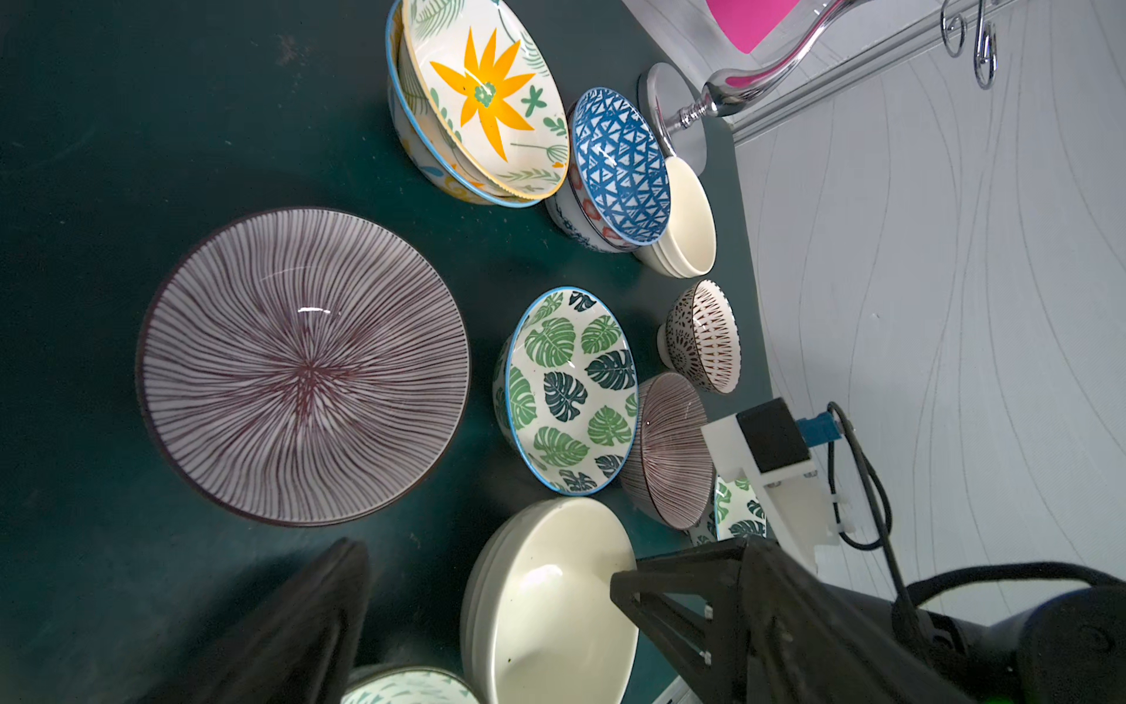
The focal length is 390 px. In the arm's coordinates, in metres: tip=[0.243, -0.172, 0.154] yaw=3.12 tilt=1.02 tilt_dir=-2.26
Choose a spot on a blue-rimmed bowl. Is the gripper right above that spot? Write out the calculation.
Blue-rimmed bowl: pixel (565, 377)
Spot straight below the gripper: (347, 510)
Gap right in the image ≈ 0.138 m
Gap up in the image ≈ 0.077 m
Image right, in the arm's axes = (cos(yaw), sin(yaw)) = (cos(3.12), sin(3.12)) = (-1.000, 0.022)
Image up, in the arm's axes = (-sin(yaw), cos(yaw)) = (-0.022, -1.000)
Move = gap right × image right + gap up × image up = 0.138 × (-1.000, 0.022) + 0.077 × (-0.022, -1.000) = (-0.140, -0.074) m
New position = tip + move = (0.243, -0.172) + (-0.140, -0.074) = (0.103, -0.246) m
Length of the move = √((-0.140)² + (-0.074)²) = 0.158 m
Lined up (within 0.02 m)? 0.158 ≥ 0.02, so no
